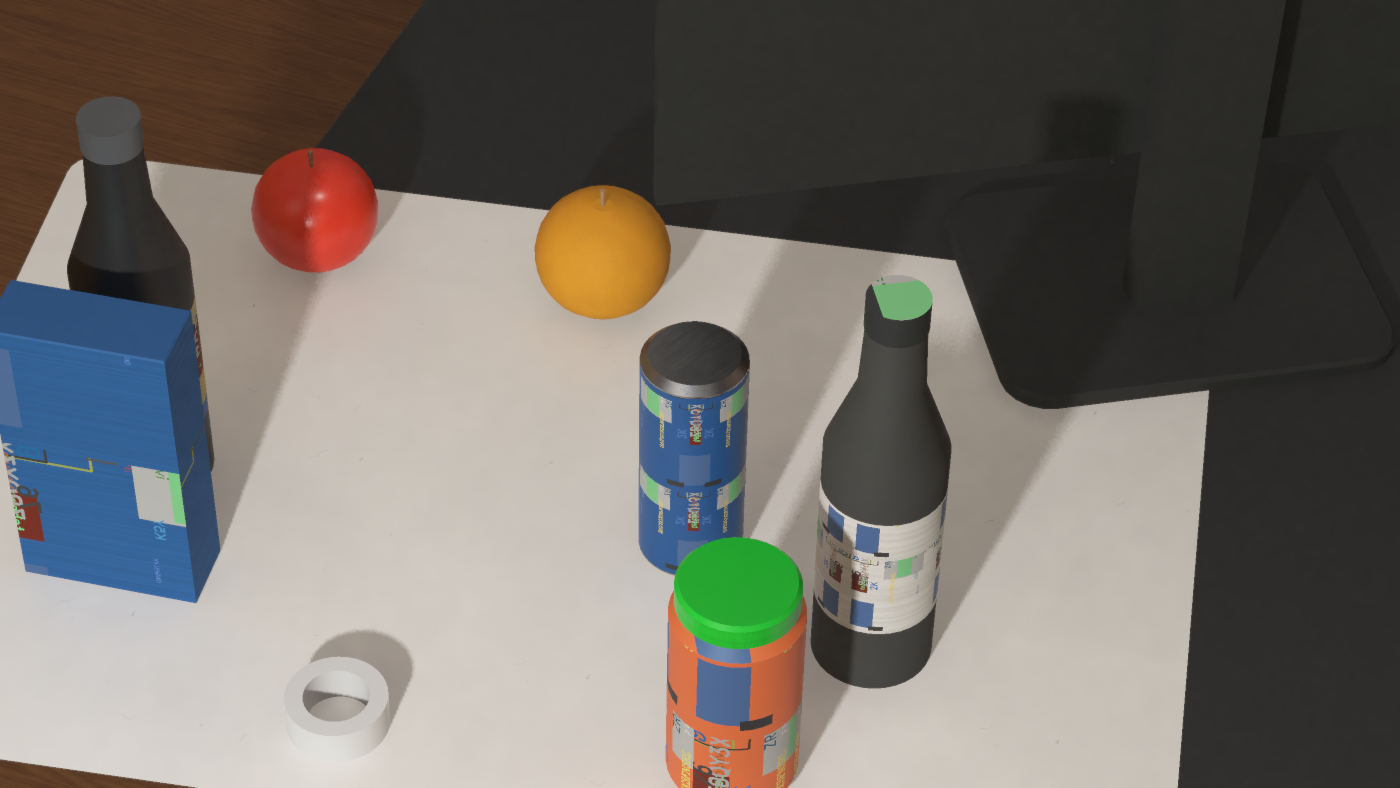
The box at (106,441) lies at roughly 1.56 meters from the camera.
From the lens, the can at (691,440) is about 1.58 meters away.
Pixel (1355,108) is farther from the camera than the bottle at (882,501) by 0.23 meters.
